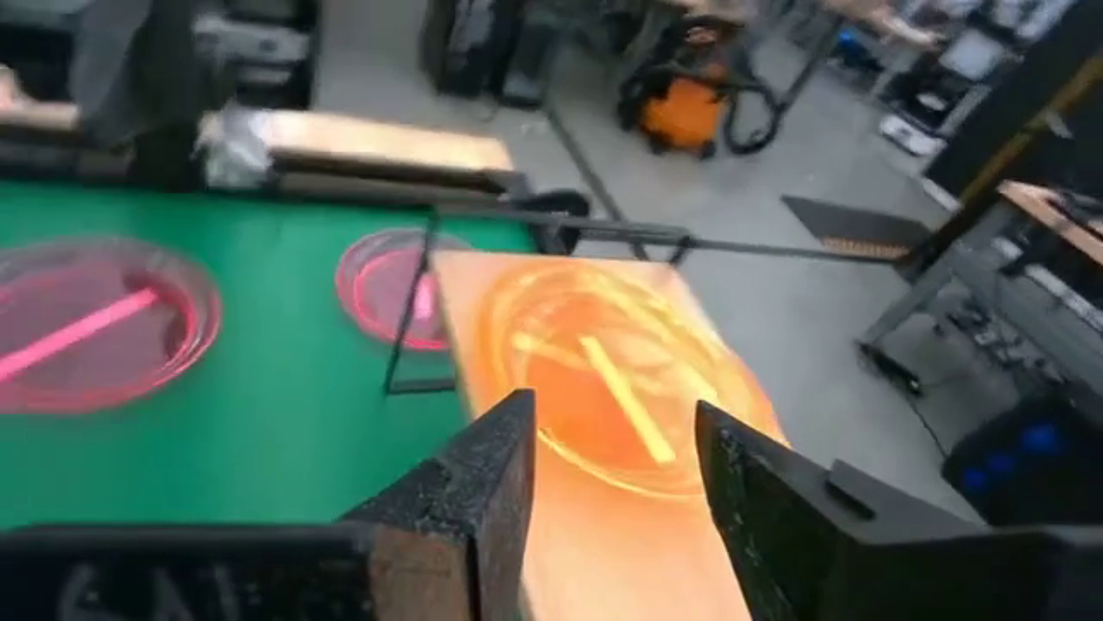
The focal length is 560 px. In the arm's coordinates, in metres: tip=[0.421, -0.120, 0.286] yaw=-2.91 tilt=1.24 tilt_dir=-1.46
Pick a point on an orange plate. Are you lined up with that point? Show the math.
Orange plate: at (583, 328)
Going straight down, the gripper lands: below the picture
Offset right in the picture ~ 0.050 m
Offset up in the picture ~ 0.170 m
Picture right, in the arm's axes = (cos(yaw), sin(yaw)) = (cos(-2.91), sin(-2.91)) = (-0.973, -0.230)
Picture up, in the arm's axes = (-sin(yaw), cos(yaw)) = (0.230, -0.973)
Move = offset right * picture right + offset up * picture up = 0.050 * (-0.973, -0.230) + 0.170 * (0.230, -0.973) = (-0.010, -0.177) m
Goal = tip + move = (0.421, -0.120) + (-0.010, -0.177) = (0.411, -0.297) m
Length of the move = sqrt((-0.010)**2 + (-0.177)**2) = 0.177 m
Lined up (within 0.02 m)? 0.177 >= 0.02, so no
